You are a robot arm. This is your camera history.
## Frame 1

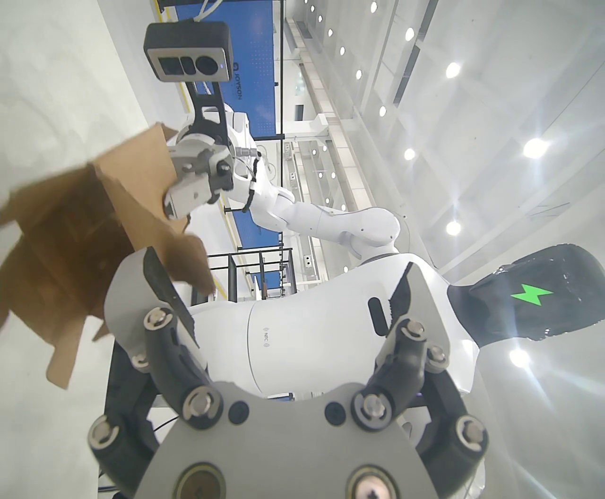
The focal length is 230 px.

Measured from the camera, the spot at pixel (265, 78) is 8.2 ft away.
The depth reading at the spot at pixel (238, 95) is 8.6 ft.
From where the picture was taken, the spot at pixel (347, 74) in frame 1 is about 19.8 ft away.
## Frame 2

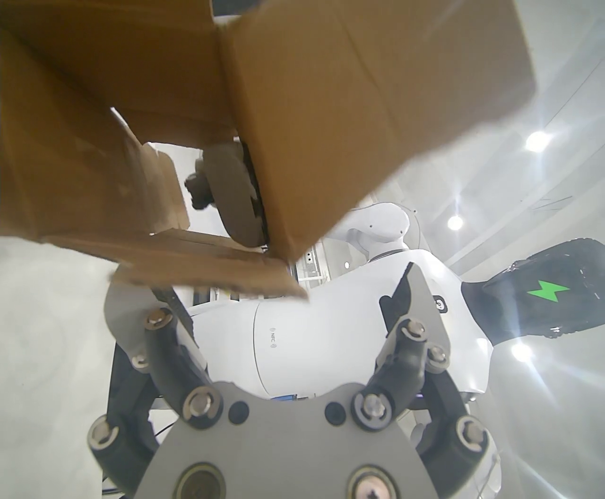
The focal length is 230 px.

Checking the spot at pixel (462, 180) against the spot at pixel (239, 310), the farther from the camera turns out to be the spot at pixel (462, 180).
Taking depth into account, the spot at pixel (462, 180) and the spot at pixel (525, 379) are 10.7 ft apart.
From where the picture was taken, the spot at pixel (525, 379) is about 9.6 ft away.
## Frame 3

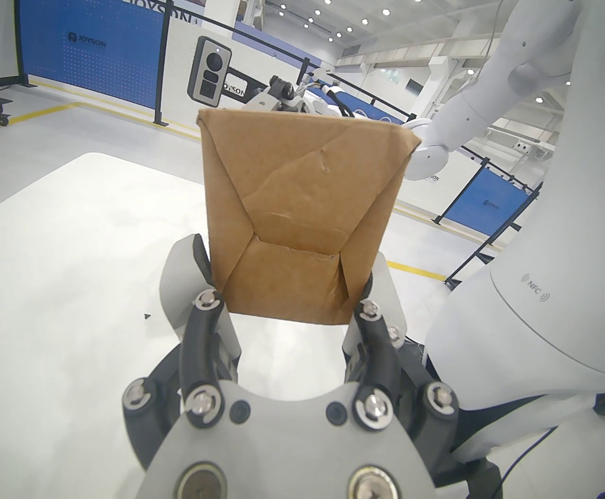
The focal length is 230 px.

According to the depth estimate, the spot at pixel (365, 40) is 16.9 ft from the camera.
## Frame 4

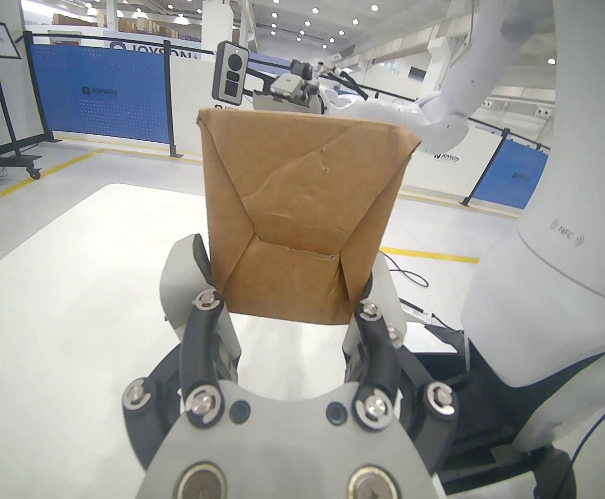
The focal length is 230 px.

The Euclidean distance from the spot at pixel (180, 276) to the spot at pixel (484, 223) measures 12.5 ft.
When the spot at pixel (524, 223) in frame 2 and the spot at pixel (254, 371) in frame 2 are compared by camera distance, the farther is the spot at pixel (524, 223) in frame 2.
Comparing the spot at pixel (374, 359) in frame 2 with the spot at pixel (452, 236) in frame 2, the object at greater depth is the spot at pixel (452, 236) in frame 2.
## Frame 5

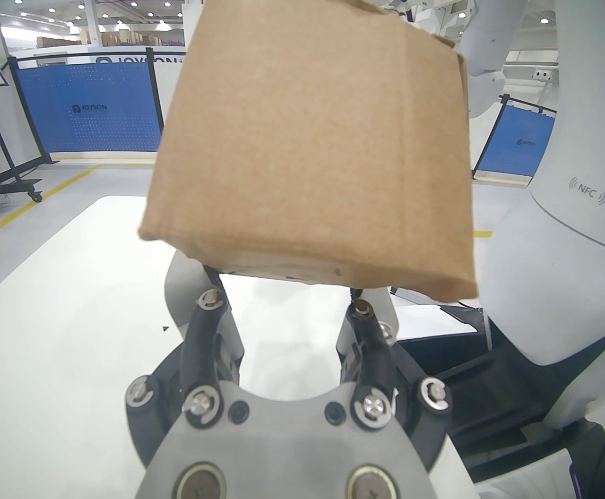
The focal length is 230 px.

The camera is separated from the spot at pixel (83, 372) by 0.8 ft.
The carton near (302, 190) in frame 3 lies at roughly 0.3 ft from the camera.
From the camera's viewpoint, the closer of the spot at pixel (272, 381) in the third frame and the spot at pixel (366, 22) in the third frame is the spot at pixel (272, 381) in the third frame.
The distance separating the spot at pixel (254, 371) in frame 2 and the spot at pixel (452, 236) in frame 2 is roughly 15.9 ft.
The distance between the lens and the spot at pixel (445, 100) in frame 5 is 0.2 ft.
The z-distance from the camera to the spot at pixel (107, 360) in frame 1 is 1.1 ft.
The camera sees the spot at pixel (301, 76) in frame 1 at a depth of 21.1 ft.
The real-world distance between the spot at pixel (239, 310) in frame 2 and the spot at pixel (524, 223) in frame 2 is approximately 15.3 ft.
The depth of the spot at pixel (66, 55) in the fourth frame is 6.9 ft.
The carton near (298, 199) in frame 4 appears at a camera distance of 0.3 ft.
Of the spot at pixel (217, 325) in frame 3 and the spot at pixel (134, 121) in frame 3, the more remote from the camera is the spot at pixel (134, 121) in frame 3.
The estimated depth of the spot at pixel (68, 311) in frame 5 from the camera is 1.0 ft.
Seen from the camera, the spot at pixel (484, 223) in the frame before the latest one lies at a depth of 9.3 ft.
